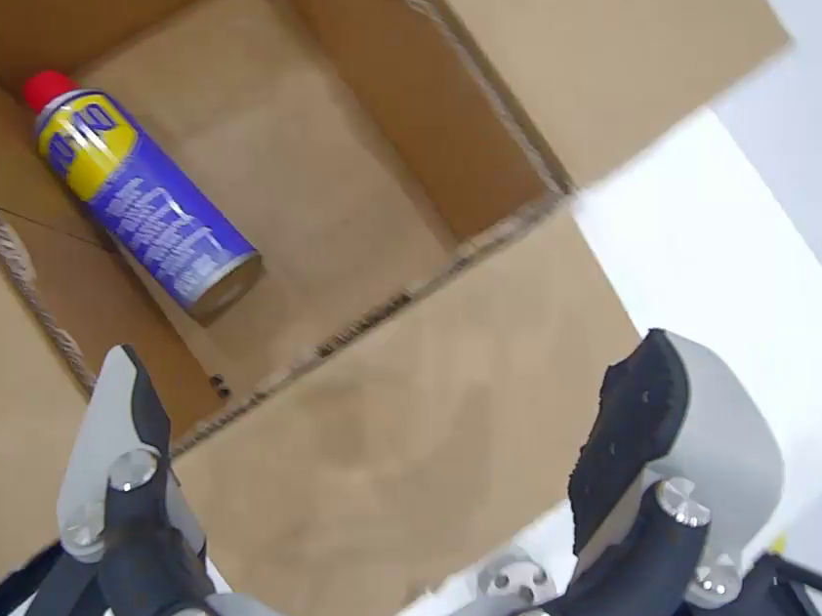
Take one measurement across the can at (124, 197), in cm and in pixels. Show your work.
True size ≈ 6.1 cm
Endpoints: (99, 221), (168, 156)
Apparent size = √((168 - 99)² + (221 - 156)²) = 95 px
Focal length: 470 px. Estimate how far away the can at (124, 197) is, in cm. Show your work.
Distance = focal length × true size / apparent size = 470 × 6.1 / 95 = 30.2 cm
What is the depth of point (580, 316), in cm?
21.9
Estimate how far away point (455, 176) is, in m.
0.31
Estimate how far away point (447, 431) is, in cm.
21.6
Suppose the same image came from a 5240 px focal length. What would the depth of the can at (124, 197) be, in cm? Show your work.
Distance = focal length × true size / apparent size = 5240 × 6.1 / 95 = 336.5 cm
